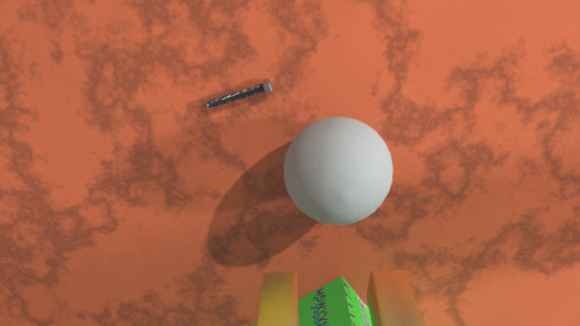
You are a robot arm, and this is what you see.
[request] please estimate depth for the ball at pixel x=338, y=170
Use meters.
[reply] 0.138 meters
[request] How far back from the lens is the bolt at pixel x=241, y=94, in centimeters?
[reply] 16.6 centimeters
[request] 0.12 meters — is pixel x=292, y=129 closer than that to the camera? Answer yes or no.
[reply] no
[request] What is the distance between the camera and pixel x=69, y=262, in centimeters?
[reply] 20.8 centimeters
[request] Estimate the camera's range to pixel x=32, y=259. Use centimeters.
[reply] 20.7 centimeters
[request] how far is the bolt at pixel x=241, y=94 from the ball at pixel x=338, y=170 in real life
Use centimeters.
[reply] 5.8 centimeters
